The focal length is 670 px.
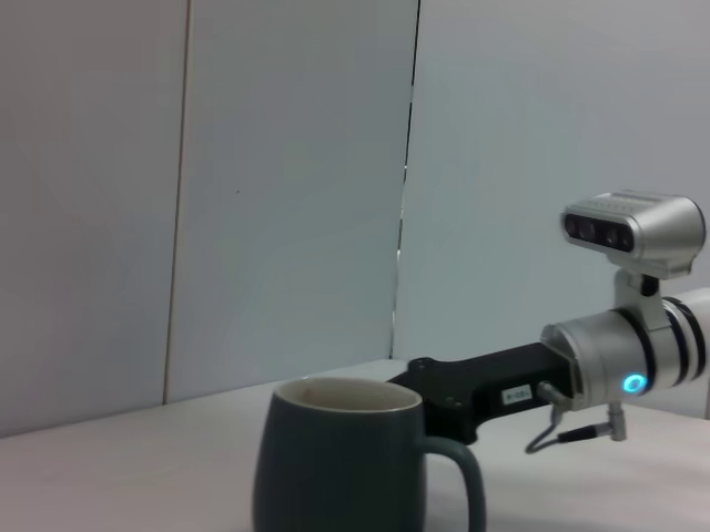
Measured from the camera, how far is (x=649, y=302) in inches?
16.54

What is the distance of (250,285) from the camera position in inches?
27.92

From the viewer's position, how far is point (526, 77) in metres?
0.844

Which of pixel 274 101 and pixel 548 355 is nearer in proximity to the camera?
pixel 548 355

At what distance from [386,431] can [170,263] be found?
1.159 feet

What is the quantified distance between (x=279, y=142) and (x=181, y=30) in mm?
158

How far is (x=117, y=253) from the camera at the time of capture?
573 mm

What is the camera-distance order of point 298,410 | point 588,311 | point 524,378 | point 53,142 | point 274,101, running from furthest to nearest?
point 588,311 → point 274,101 → point 53,142 → point 524,378 → point 298,410

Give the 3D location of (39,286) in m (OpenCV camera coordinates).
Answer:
(-0.236, 0.013, 0.523)

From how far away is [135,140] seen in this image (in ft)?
1.889

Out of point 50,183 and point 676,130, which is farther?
point 676,130

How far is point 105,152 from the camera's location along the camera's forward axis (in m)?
0.555

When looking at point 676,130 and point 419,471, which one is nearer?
point 419,471

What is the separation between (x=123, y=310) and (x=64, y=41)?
0.221 m

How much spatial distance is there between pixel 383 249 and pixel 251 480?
48.4 centimetres

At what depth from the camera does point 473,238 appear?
888 mm

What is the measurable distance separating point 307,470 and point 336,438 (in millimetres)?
21

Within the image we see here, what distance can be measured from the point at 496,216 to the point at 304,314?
0.924 ft

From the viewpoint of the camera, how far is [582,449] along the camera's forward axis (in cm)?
59.7

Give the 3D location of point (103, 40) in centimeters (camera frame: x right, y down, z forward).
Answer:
(-19.4, -18.2, 54.2)

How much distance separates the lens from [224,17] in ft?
2.096

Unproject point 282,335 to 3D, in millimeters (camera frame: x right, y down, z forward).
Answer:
(-74, 75, 761)

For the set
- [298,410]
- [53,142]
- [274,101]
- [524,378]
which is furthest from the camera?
[274,101]
